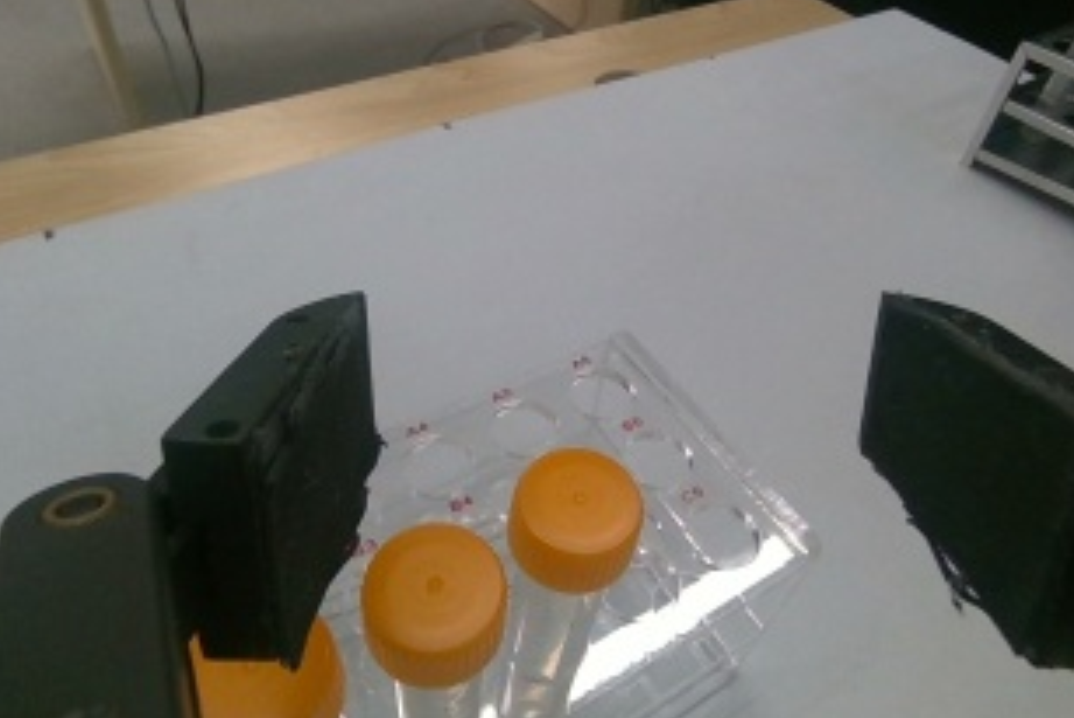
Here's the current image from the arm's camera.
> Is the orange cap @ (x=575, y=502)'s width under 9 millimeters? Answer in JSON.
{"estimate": false}
